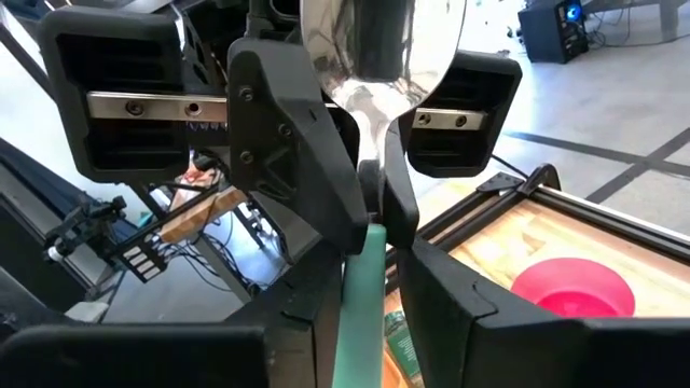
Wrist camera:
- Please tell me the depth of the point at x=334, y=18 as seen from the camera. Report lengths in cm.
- Maybe 8.9 centimetres.
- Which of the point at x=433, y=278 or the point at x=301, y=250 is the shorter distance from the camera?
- The point at x=433, y=278.
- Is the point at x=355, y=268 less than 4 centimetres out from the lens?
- No
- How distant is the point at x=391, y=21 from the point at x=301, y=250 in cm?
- They're about 44.7 centimetres apart.
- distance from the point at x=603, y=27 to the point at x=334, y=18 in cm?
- Close to 384.9 centimetres.
